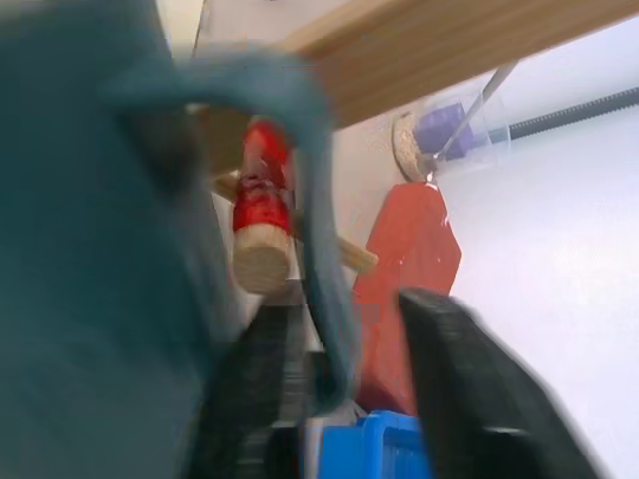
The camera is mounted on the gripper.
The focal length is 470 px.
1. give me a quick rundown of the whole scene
A large blurry teal object with a curved, handle-like part fills the left side, with dark gripper-like fingers at the bottom. Behind it are a wooden beam, a wooden piece with a red coating, a red faceted object and part of a blue plastic container. A clear container with something purple in it sits near the top right, next to a pale white surface.
2. Length of the straight line joining the red-banded peg at <262, 225> and the point at <256, 252>? Reply in plain English.
My estimate is 0.2 in.
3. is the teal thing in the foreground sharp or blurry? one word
Blurry
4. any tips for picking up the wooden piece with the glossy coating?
Grip it gently around its bare wooden end, since the red coating looks glossy and could be slippery or wet.
5. Ranking the red-banded peg at <262, 225> and the point at <588, 183> by distance from the camera, which comes out farther? Reply in plain English.
The point at <588, 183> is further away.
